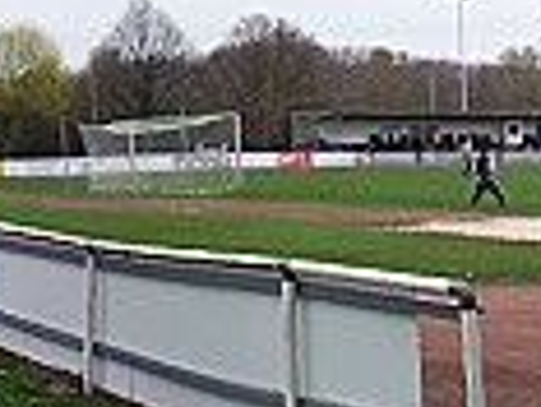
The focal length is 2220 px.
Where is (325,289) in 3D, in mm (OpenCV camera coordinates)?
(286, 438, 11455)

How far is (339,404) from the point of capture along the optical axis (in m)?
11.5

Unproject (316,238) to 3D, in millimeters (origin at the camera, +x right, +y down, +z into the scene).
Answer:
(773, 573, 37019)

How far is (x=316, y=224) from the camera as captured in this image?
143 feet

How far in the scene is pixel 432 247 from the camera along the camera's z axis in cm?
3378

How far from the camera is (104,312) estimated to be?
14220 millimetres

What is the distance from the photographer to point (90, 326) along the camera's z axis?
1436 cm

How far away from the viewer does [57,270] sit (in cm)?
1518

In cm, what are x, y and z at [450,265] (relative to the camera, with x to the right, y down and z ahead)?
(237, 82, 2926)

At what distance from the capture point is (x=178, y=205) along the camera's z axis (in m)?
58.3

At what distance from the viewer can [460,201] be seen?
5839 cm

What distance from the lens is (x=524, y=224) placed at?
42.6 m
